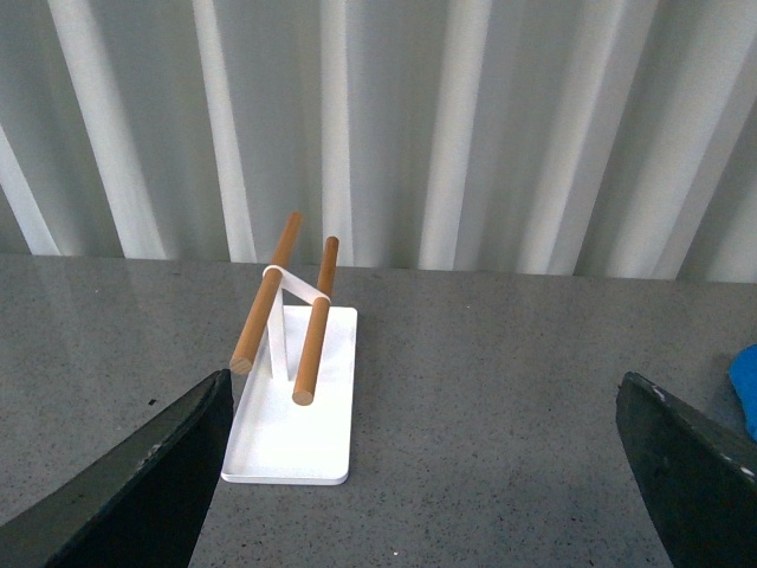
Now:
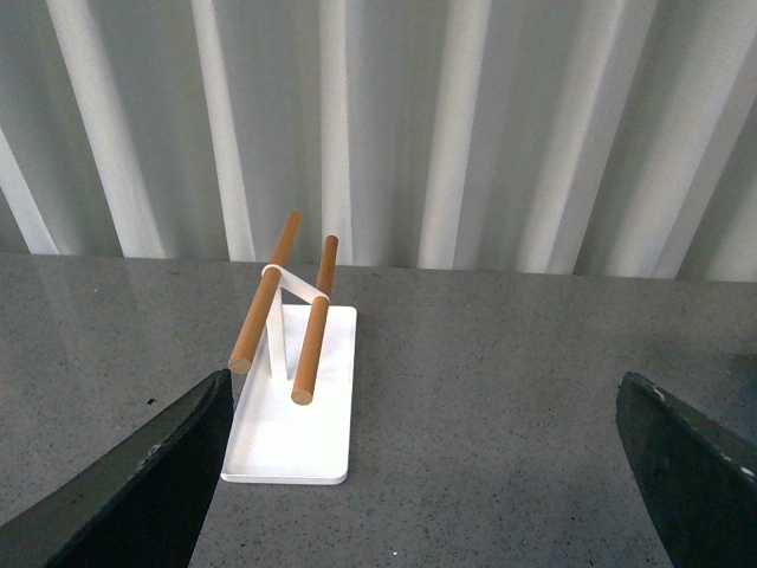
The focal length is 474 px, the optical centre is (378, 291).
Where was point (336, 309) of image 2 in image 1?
[337, 310]
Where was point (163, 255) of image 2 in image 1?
[164, 255]
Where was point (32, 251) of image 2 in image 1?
[33, 252]
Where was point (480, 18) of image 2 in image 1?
[481, 20]
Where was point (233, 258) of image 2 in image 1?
[234, 259]
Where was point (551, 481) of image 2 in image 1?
[552, 481]
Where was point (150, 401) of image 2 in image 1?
[152, 402]
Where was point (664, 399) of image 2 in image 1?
on the gripper
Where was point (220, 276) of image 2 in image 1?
[221, 277]
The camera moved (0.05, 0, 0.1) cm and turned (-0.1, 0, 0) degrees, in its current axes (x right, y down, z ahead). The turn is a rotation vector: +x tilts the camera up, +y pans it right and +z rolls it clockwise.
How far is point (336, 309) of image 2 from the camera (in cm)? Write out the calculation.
In image 1: (337, 310)
Lens distortion: small
With the camera's turn undone = (337, 310) rotated by (0.1, 0, 0) degrees = (337, 309)
Disparity in x = 337 - 336 = 1 px, too small to triangulate
Depth: about 60.1 cm
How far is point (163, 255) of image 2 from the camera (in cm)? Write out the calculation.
In image 1: (164, 255)
Lens distortion: small
With the camera's turn undone = (164, 255) rotated by (0.1, 0, 0) degrees = (164, 254)
Disparity in x = 164 - 163 = 1 px, too small to triangulate
Depth: about 70.5 cm
